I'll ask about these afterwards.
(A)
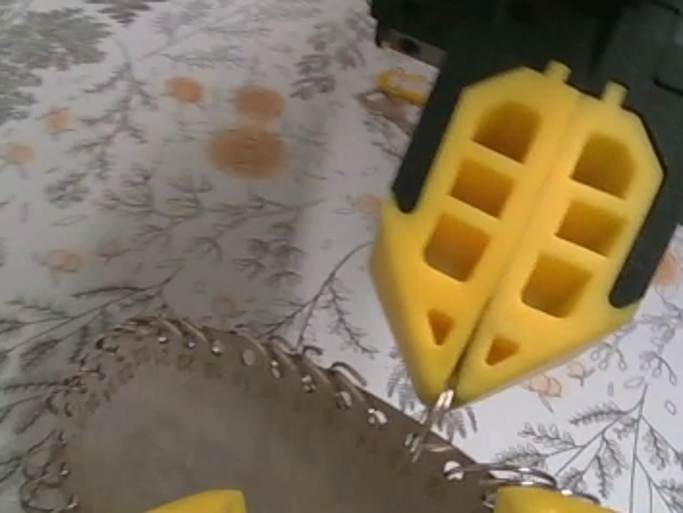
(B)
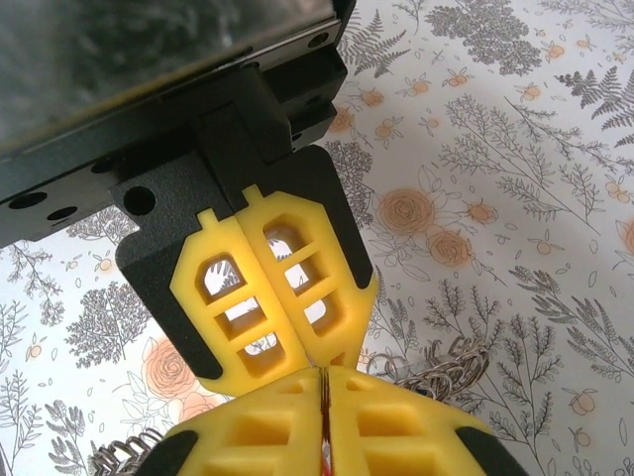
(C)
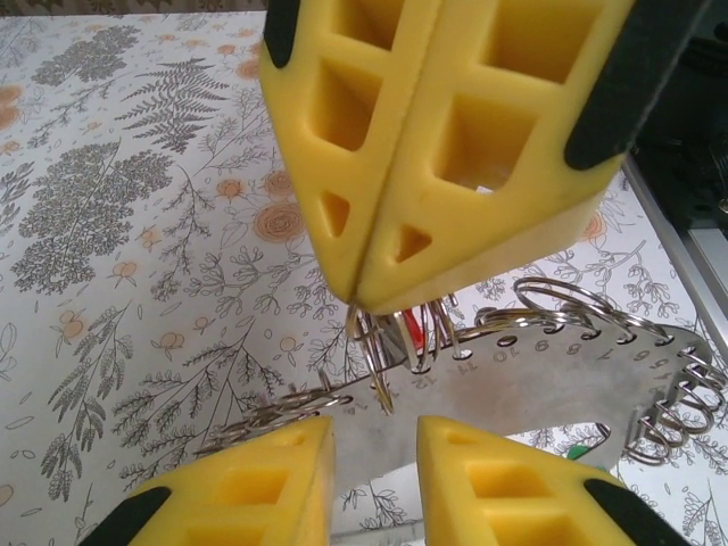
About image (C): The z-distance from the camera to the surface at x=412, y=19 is 5.2 centimeters.
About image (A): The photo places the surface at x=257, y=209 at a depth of 34.7 centimeters.
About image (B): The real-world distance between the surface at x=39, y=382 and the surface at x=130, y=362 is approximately 6.2 centimeters.
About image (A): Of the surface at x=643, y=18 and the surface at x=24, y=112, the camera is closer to the surface at x=643, y=18.
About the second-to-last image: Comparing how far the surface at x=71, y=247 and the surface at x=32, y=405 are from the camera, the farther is the surface at x=71, y=247.
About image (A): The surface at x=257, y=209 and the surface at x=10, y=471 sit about 15.3 centimeters from each other.
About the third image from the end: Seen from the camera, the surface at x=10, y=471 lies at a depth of 24.6 centimeters.
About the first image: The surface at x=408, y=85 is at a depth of 43.4 centimeters.
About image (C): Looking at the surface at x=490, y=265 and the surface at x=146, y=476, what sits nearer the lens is the surface at x=490, y=265.
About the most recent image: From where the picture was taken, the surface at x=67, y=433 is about 22.3 centimeters away.
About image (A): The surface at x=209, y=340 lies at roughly 18.2 centimeters from the camera.
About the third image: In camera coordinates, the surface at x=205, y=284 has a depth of 27.9 centimeters.
